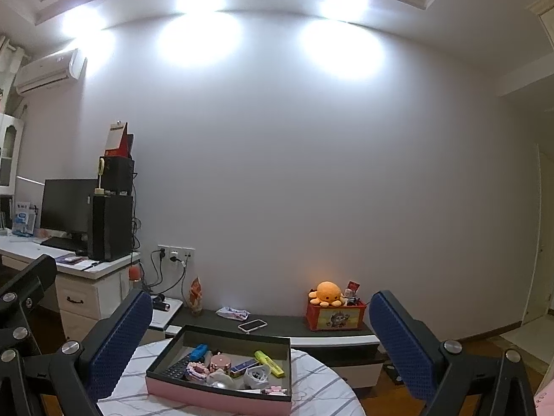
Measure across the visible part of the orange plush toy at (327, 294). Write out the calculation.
Real span ≈ 19.4 cm
Opposite edges: (308, 294), (342, 294)
Span in the image = 342 - 308 = 34 px
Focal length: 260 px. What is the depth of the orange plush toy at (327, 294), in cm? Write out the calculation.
Depth = focal length * real span / span in the image = 260 * 19.4 / 34 = 148.4 cm
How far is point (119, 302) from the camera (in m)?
1.261
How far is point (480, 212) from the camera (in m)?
1.569
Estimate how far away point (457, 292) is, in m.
1.585
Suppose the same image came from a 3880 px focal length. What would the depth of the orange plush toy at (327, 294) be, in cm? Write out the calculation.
Depth = focal length * real span / span in the image = 3880 * 19.4 / 34 = 2213.9 cm
